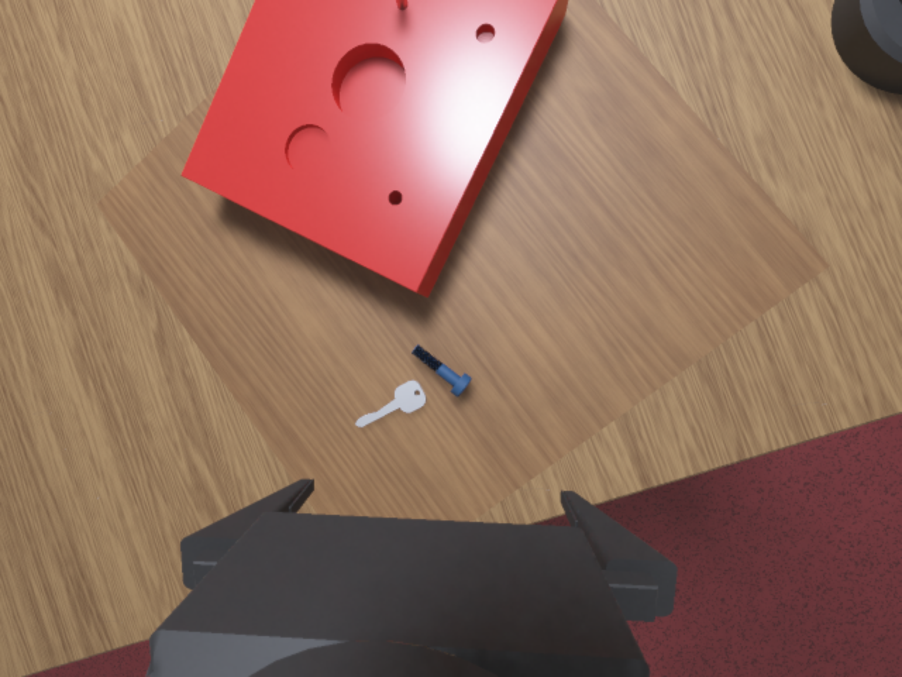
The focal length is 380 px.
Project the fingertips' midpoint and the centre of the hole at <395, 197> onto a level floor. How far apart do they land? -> 5.7 inches.
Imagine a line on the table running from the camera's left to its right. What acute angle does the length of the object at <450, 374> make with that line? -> 37 degrees.
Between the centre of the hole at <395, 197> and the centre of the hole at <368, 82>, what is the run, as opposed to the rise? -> 2.7 inches.
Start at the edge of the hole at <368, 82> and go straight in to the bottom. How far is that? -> 0.4 inches.
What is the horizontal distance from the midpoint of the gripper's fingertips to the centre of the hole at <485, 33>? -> 9.0 inches.
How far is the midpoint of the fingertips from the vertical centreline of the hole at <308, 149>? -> 7.5 inches.
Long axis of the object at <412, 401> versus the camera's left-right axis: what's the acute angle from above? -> 28 degrees.
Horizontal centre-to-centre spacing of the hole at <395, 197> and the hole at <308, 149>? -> 2.4 inches.
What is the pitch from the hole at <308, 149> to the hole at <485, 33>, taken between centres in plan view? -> 4.6 inches.
